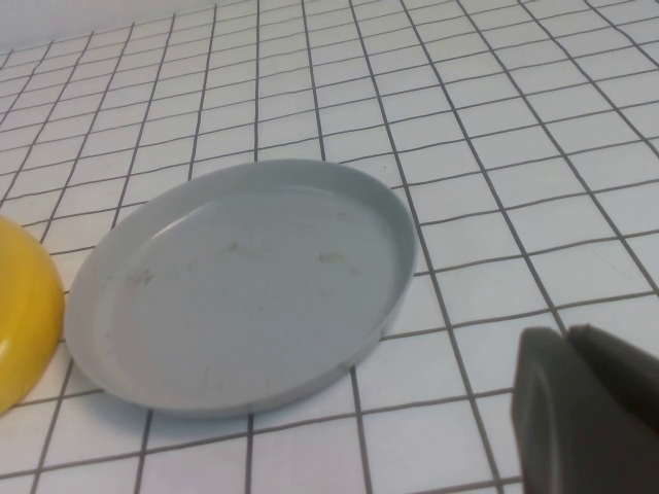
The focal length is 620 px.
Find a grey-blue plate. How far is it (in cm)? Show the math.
Pixel: (248, 283)
Opposite edges: (68, 348), (415, 232)
Apparent size = sqrt((415 - 68)^2 + (348 - 232)^2) = 366 px
Actual size ≈ 18.6 cm
Distance = focal length * actual size / apparent size = 620 * 18.6 / 366 = 31.5 cm
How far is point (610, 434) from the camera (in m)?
0.078
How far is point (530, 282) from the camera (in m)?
0.311
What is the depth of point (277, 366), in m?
0.297
